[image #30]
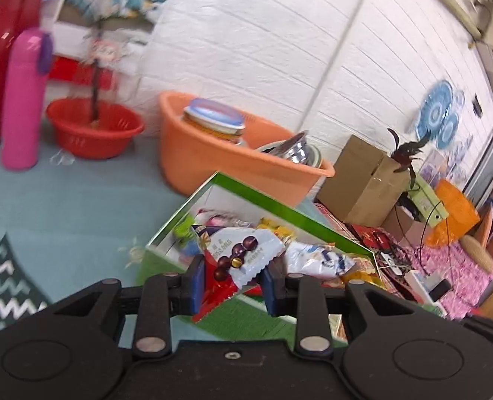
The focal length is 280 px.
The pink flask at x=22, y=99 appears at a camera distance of 25.0 cm.
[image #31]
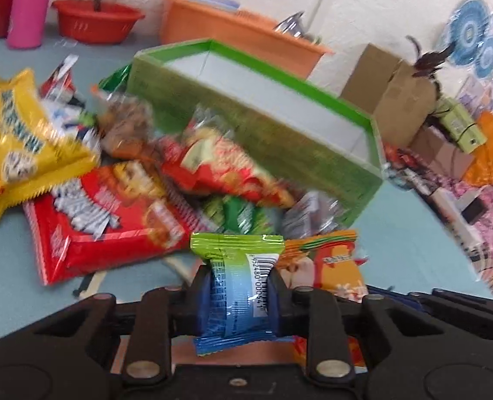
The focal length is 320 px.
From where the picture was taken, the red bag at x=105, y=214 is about 17.8 cm away.
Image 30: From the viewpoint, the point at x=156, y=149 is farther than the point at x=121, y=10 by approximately 15.9 cm.
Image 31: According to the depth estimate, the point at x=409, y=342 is 6.4 cm from the camera.
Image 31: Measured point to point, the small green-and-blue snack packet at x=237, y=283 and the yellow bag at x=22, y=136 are 15.6 cm apart.
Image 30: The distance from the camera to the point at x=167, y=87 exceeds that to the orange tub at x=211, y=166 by 13.3 cm.
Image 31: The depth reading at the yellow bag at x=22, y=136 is 16.1 cm.
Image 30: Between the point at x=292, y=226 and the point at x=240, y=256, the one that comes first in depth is the point at x=240, y=256.
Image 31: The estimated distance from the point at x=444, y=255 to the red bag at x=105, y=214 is 39.5 cm.
